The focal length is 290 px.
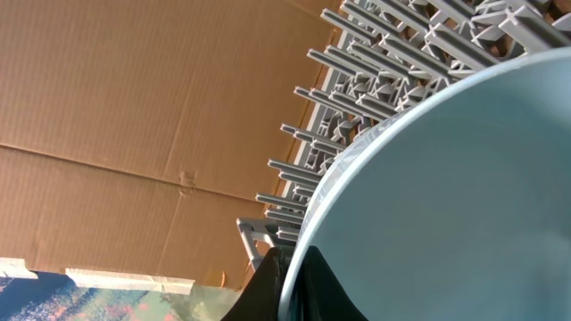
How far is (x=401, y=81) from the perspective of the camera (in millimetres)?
325

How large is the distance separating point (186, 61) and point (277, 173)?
266 mm

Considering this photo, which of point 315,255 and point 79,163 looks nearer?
point 315,255

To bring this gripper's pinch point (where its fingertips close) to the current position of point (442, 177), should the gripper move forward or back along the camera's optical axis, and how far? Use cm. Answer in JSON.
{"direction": "forward", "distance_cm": 2.1}

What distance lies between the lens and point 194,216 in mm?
561

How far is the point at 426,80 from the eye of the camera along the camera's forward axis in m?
0.302

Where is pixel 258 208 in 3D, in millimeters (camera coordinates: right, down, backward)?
(-61, 98, -602)

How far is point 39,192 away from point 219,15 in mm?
410

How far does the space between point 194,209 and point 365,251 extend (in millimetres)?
489

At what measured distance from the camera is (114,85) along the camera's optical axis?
456mm

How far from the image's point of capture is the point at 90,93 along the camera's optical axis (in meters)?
0.448

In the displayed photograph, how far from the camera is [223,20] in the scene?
484mm

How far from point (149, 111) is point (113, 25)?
0.136 meters

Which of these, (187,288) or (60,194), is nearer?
(60,194)

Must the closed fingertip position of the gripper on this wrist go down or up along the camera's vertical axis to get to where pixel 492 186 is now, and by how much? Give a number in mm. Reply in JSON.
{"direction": "up", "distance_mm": 23}

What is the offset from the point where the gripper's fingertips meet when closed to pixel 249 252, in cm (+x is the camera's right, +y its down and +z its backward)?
(-4.7, 8.2, -26.9)

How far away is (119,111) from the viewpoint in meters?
0.468

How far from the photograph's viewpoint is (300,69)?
55.6cm

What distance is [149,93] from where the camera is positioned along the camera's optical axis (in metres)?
0.476

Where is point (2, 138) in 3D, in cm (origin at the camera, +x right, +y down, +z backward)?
(-42.6, -3.3, -42.8)

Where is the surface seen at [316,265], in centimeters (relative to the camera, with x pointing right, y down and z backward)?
(0.8, 2.8, -7.8)

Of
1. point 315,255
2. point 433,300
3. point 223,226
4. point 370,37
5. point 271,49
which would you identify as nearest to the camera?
point 315,255

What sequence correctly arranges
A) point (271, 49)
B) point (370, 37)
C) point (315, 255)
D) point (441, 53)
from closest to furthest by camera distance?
point (315, 255) → point (441, 53) → point (370, 37) → point (271, 49)

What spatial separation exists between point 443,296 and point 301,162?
35.1cm

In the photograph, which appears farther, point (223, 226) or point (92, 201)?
point (223, 226)

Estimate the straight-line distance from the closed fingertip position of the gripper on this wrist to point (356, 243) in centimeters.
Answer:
3.7

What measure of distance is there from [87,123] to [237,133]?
0.793 ft
